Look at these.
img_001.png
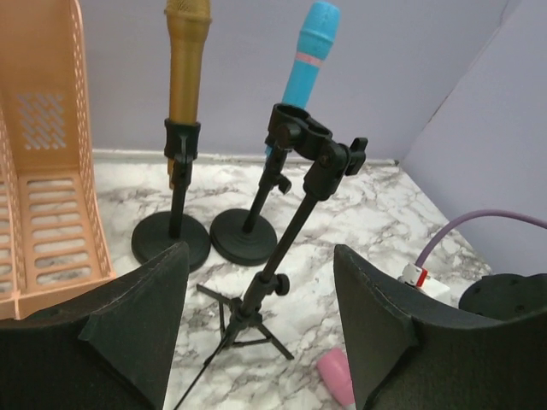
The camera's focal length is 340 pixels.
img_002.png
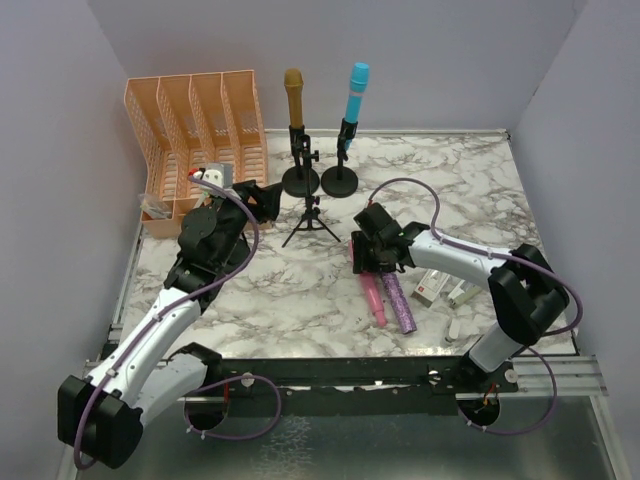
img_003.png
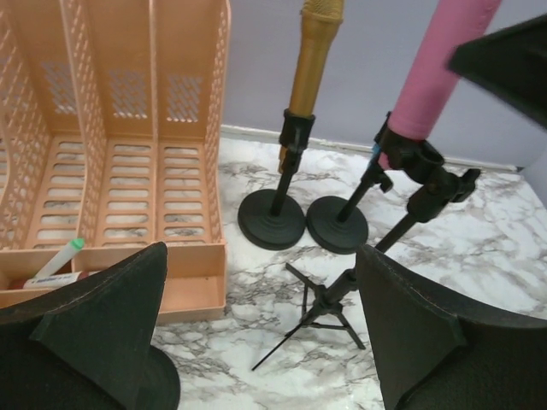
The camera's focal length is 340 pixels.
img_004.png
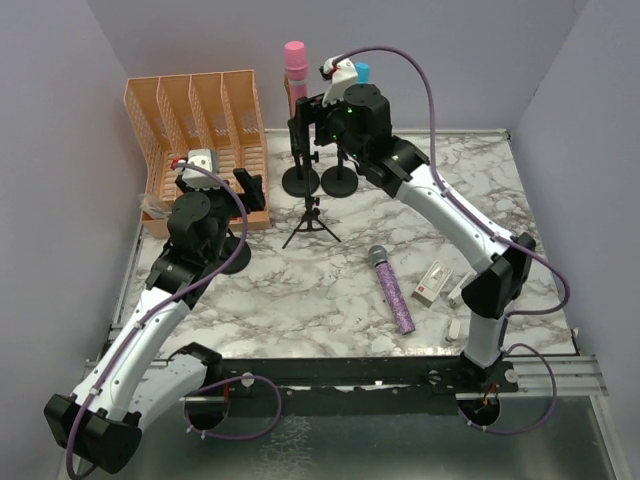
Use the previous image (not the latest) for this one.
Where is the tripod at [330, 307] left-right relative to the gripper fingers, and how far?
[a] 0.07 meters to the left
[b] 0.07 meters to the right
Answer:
[b] 0.07 meters to the right
